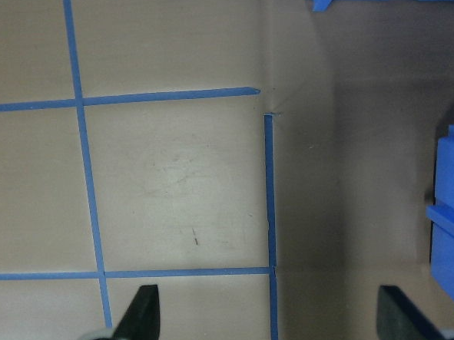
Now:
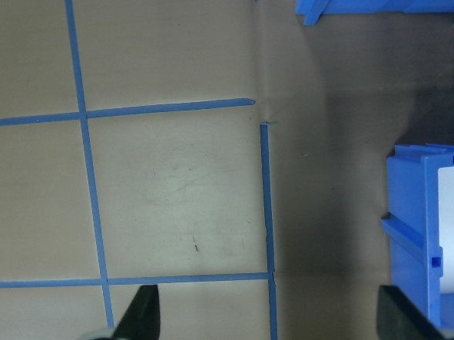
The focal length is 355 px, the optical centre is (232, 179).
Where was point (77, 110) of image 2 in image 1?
[73, 96]
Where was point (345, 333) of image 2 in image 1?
[346, 329]
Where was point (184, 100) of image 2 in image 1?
[186, 88]
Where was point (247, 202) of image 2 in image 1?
[250, 195]
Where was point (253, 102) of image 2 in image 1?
[258, 91]
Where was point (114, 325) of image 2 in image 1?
[112, 320]
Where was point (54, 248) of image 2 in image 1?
[49, 239]
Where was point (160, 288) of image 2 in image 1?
[159, 286]
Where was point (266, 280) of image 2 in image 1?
[267, 275]
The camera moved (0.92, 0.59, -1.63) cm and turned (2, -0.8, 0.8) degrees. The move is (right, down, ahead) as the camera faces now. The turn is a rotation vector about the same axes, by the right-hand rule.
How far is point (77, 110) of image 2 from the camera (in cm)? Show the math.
Match in image 1: (73, 96)
Lens distortion: small
Without the rotation = (73, 96) rotated by (-2, 0.8, -0.8) degrees = (79, 112)
Shift in x = 79 - 77 = 2 px, too small to triangulate
Estimated depth ≈ 47.9 cm
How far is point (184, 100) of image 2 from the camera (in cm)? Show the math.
Match in image 1: (186, 88)
Lens distortion: small
Without the rotation = (186, 88) rotated by (-2, 0.8, -0.8) degrees = (190, 102)
Shift in x = 190 - 184 = 6 px, too small to triangulate
Estimated depth ≈ 46.5 cm
